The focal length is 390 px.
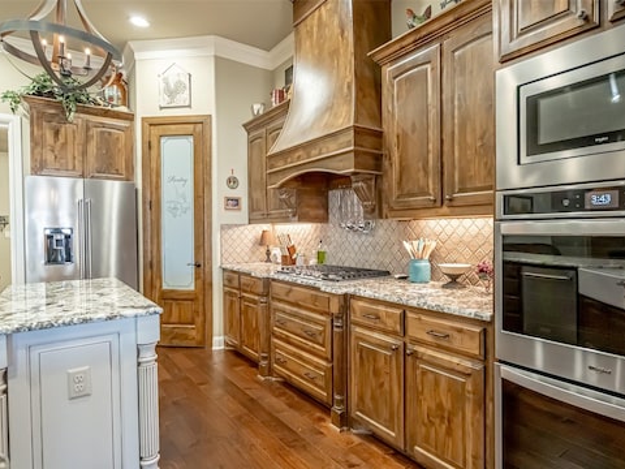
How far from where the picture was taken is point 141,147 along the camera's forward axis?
15.8 ft

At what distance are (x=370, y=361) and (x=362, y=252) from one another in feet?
4.18

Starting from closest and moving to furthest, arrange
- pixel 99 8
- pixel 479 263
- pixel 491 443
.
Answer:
pixel 491 443, pixel 479 263, pixel 99 8

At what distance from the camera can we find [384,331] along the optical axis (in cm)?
231

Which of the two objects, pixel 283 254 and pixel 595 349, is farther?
pixel 283 254

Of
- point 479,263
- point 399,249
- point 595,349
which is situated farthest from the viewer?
point 399,249

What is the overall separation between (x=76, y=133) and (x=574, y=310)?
5149 mm

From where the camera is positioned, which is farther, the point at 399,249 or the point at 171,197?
the point at 171,197

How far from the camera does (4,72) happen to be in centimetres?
481

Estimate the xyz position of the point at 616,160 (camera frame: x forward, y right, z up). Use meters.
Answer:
(1.22, 1.03, 0.25)

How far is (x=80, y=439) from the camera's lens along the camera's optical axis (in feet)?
6.39

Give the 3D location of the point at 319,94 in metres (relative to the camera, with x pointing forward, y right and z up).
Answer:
(3.23, 0.07, 1.16)

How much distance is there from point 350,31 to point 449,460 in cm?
288

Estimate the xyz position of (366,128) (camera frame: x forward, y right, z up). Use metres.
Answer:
(2.74, 0.39, 0.75)

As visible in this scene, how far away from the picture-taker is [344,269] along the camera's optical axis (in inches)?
138

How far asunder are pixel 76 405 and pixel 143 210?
3.19 meters

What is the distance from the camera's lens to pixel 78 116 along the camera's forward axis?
15.5 ft

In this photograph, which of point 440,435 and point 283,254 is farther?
point 283,254

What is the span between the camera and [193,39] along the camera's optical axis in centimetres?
465

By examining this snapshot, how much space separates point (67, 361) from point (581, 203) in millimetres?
2291

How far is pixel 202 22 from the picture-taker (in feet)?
14.0

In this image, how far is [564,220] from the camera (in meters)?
1.37

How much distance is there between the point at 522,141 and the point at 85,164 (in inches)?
186
